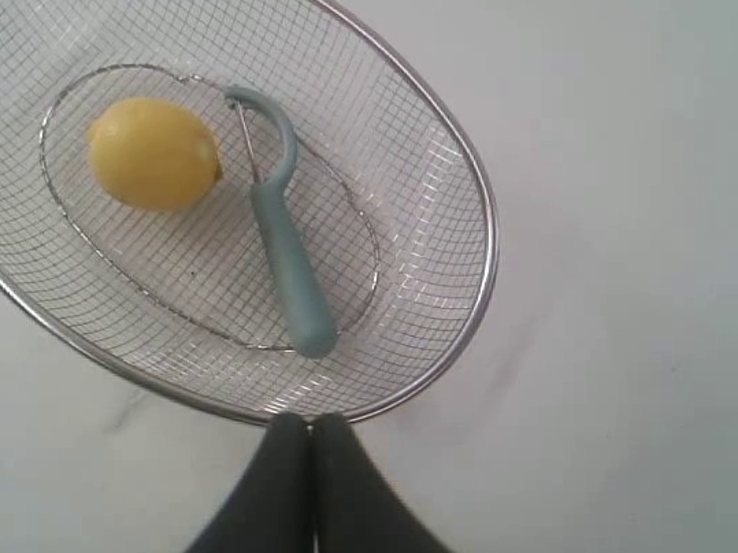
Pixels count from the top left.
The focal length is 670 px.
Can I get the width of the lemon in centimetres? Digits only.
6.2

